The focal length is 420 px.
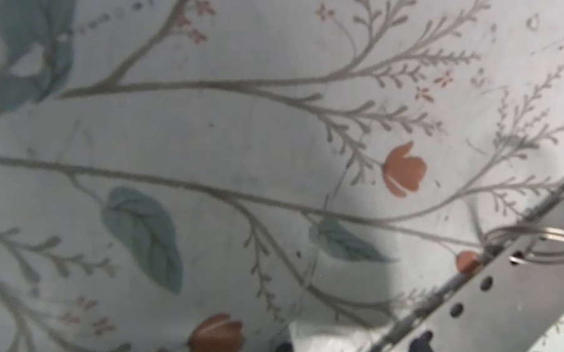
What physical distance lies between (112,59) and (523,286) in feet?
0.36

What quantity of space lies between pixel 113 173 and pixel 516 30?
88 millimetres

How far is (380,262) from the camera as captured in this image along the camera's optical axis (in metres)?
0.10

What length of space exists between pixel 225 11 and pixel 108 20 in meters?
0.02

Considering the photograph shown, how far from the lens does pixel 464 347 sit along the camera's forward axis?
0.369ft

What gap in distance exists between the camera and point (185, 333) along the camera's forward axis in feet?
0.32

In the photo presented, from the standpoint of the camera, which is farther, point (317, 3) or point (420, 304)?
point (420, 304)

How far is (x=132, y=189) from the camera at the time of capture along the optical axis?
0.277 ft

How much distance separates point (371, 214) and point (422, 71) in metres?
0.03

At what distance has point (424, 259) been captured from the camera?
0.332 feet

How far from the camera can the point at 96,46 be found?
0.247 feet

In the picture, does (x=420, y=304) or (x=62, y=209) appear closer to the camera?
(x=62, y=209)

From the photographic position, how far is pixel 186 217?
0.09 meters

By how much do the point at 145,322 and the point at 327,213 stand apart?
0.04 meters

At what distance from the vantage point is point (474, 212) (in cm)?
9.9

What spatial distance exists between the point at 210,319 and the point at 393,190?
0.05 meters

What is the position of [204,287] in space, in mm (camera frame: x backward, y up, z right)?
(-93, -21, -15)

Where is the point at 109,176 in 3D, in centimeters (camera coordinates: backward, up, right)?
(-8.3, 0.1, -3.0)

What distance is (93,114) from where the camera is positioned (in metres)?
0.08

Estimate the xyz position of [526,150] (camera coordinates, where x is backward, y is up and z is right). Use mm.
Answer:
(-96, 6, 61)
